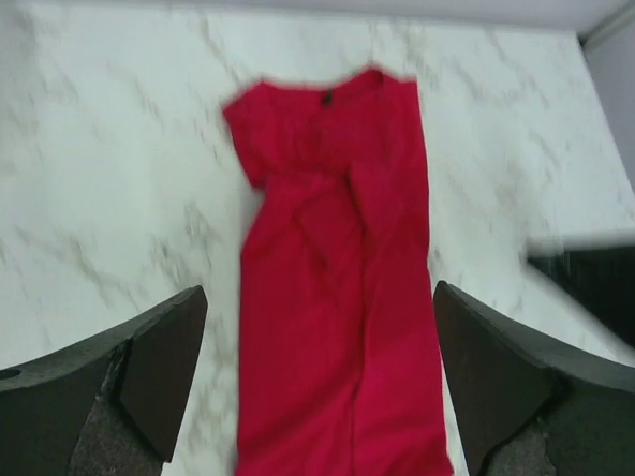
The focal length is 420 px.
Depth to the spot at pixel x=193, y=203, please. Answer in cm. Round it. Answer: 41 centimetres
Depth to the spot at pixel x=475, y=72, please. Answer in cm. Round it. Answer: 60 centimetres
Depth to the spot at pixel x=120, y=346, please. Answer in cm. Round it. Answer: 9 centimetres
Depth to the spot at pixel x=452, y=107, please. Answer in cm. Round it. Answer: 57 centimetres
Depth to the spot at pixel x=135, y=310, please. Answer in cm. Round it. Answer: 37 centimetres
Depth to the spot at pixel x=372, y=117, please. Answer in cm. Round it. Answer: 50 centimetres
